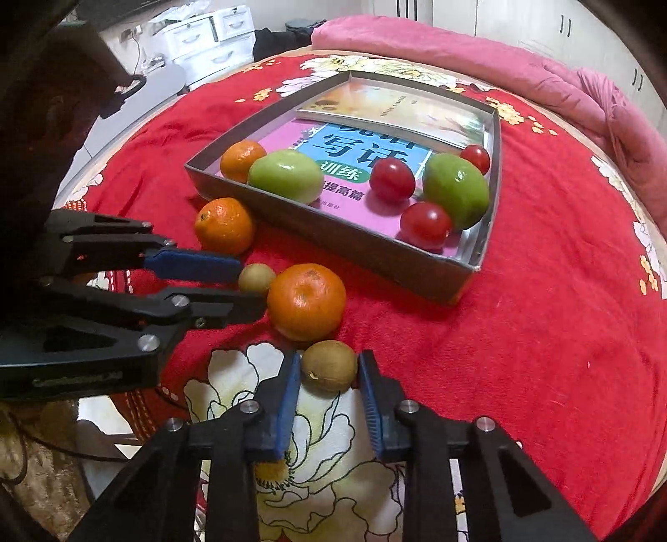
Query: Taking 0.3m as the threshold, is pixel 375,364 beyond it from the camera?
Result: No
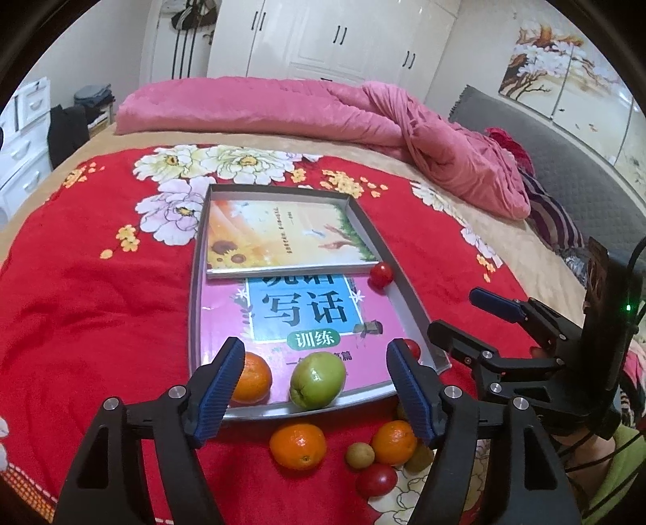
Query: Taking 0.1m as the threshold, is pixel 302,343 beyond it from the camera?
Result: Yes
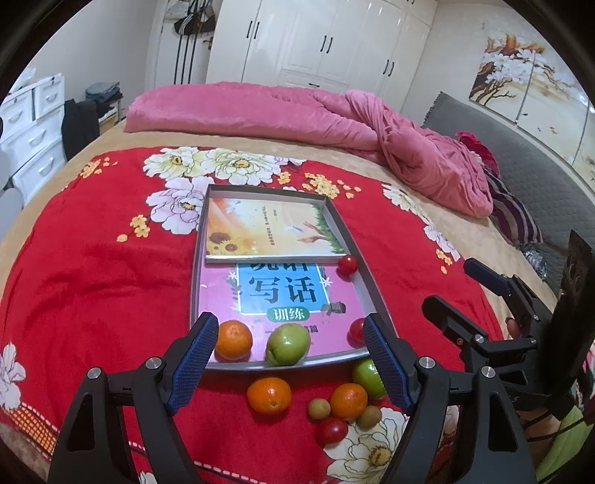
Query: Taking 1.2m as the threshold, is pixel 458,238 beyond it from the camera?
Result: No
